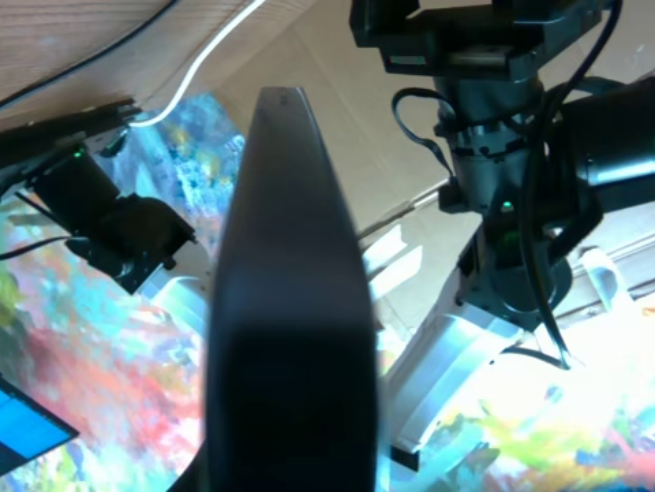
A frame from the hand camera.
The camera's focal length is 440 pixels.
Operator: Give an estimate of the distance between point column 457, row 313 and point column 536, row 433. [centimeters]
Robot: 102.8 cm.
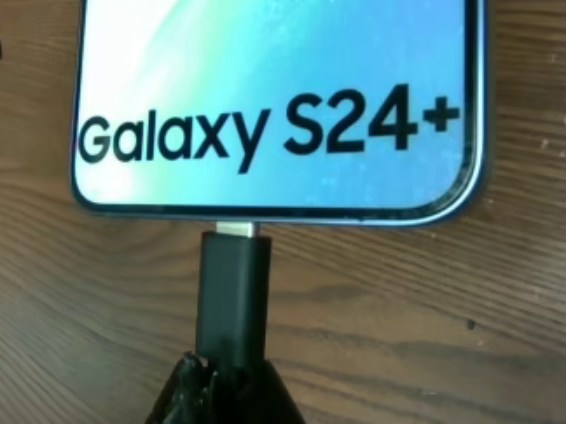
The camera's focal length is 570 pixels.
Operator: Give an estimate of the distance between point column 27, row 320 and point column 53, row 56. [centimeters]
Robot: 18.7 cm.
